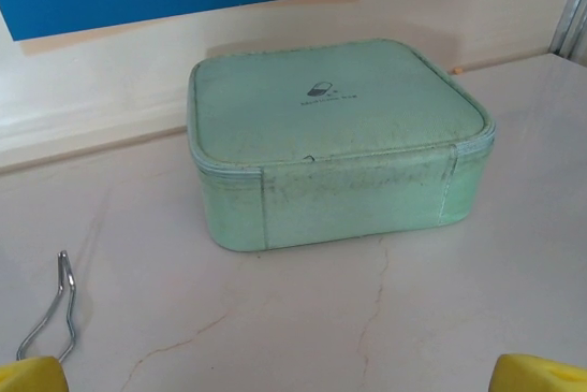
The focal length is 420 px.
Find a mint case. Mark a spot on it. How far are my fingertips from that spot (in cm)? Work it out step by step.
Where the fingertips would meet: pixel (277, 377), depth ≈ 9.4 cm
Mint case: pixel (334, 135), depth ≈ 34.0 cm
Forward = object depth − fingertip depth = 34.0 − 9.4 = 24.6 cm
Right of the fingertips ≈ 5.0 cm
Down from the fingertips ≈ -10.3 cm
Distance = √(forward² + right² + down²) = √(24.6² + 5.0² + (-10.3)²) = 27.1 cm
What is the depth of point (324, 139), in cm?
33.7
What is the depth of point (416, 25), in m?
0.60
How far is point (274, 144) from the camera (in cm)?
33.4
